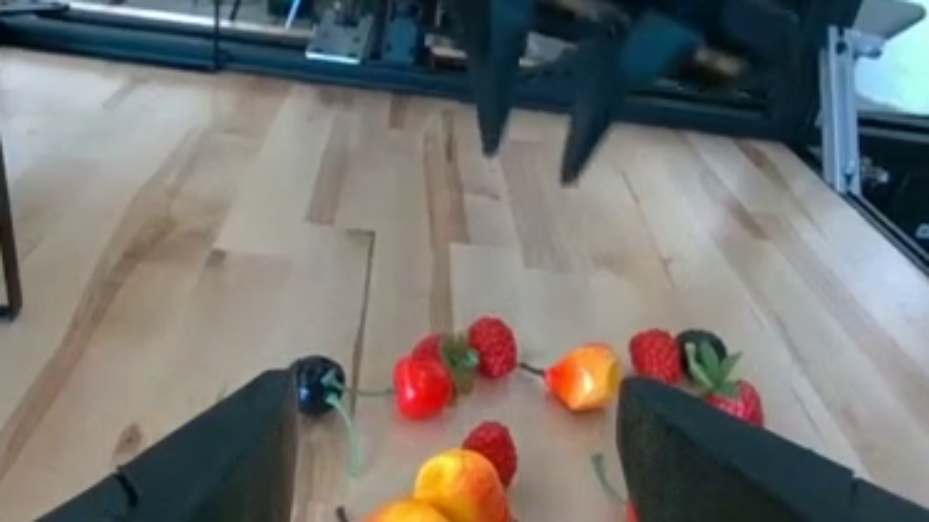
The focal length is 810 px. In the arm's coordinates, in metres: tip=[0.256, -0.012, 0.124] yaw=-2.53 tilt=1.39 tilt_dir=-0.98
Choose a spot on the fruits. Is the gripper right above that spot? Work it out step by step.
Fruits: at (430, 520)
Going straight down, the gripper lands: below the picture
Gap right in the picture ≈ 0.019 m
Gap up in the picture ≈ 0.098 m
Picture right, in the arm's axes = (cos(yaw), sin(yaw)) = (cos(-2.53), sin(-2.53)) = (-0.819, -0.574)
Picture up, in the arm's axes = (-sin(yaw), cos(yaw)) = (0.574, -0.819)
Move = gap right × picture right + gap up × picture up = 0.019 × (-0.819, -0.574) + 0.098 × (0.574, -0.819) = (0.041, -0.091) m
Goal = tip + move = (0.256, -0.012) + (0.041, -0.091) = (0.297, -0.103) m
Distance to move = √(0.041² + (-0.091)²) = 0.100 m
Lined up (within 0.02 m)? 0.100 ≥ 0.02, so no
